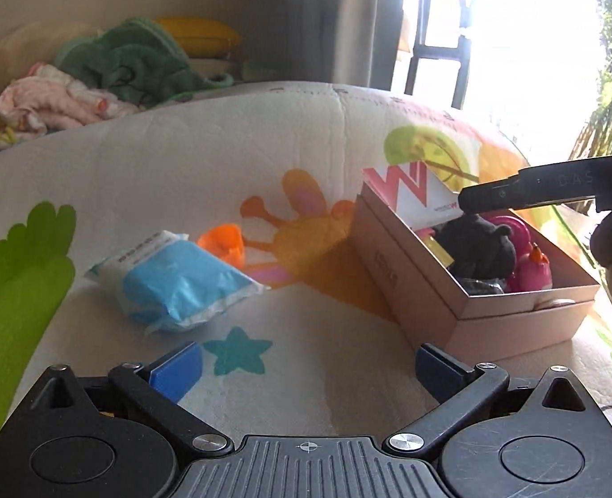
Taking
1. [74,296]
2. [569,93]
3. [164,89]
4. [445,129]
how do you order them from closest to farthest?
[74,296]
[445,129]
[164,89]
[569,93]

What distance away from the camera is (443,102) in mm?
2543

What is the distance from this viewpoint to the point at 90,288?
23.9 cm

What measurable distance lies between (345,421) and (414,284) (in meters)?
0.112

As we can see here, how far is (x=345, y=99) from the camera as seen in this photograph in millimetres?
459

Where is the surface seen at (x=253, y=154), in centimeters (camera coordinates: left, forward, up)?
(5.9, 36.8, 10.8)

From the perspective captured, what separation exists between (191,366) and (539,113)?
262.2 cm

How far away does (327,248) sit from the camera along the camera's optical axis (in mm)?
347

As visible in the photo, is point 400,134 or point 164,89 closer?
point 400,134

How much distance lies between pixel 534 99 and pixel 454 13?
1.078 meters

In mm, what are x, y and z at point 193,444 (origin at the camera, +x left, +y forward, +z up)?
(24, 58, -40)

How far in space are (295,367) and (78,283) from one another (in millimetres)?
200

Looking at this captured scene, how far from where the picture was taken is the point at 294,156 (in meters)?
0.385

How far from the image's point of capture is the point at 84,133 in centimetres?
32.3

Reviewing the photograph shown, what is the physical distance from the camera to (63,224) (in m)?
0.278

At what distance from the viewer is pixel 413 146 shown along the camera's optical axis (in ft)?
1.494

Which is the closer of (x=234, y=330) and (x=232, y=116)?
(x=234, y=330)

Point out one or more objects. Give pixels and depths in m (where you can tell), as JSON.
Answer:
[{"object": "cartoon play mat", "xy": [262, 139], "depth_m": 0.376}, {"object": "blue-and-white packet", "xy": [177, 278], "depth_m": 0.197}, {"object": "bright window", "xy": [508, 36]}, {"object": "black cloth", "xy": [481, 246], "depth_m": 0.278}, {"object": "pink cardboard box", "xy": [414, 291], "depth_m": 0.237}, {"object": "orange toy", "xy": [224, 244], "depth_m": 0.280}]
